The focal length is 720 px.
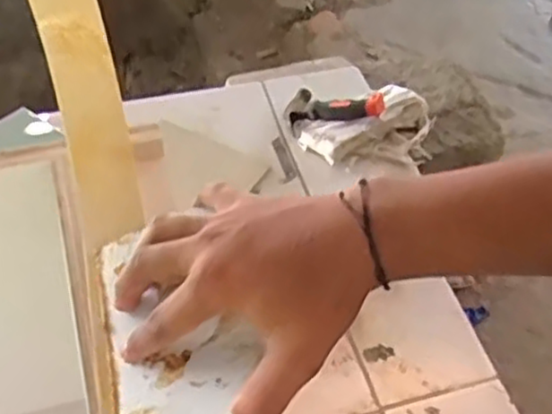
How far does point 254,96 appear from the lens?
1183 millimetres

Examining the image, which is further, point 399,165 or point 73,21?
point 399,165

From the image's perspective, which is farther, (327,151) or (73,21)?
(327,151)

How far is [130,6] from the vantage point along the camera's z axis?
2301 millimetres

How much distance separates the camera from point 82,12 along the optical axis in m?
0.47

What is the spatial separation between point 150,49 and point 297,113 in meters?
1.36

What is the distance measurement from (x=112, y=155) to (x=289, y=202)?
0.549ft

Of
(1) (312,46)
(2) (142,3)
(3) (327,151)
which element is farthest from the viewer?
(2) (142,3)

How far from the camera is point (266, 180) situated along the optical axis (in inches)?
41.84

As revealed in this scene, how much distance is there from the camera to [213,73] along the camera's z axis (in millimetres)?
2164

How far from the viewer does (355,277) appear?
350 mm

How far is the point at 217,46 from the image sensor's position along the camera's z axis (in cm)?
234.1

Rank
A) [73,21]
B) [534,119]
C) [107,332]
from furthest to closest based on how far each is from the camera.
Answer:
[534,119], [73,21], [107,332]

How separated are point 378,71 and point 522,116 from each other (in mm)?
624

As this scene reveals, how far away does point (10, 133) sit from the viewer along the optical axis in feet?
3.74

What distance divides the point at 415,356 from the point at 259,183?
33.2 cm

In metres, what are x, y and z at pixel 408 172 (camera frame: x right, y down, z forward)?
(0.201, -0.052, 1.096)

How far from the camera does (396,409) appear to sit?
932 millimetres

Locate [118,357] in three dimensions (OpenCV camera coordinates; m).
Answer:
(-0.090, 0.086, 0.409)

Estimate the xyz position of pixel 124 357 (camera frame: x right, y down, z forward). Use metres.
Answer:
(-0.086, 0.085, 0.406)

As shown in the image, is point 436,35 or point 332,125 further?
point 436,35

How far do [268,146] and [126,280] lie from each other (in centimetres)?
71.4

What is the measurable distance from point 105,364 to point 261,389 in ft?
0.36
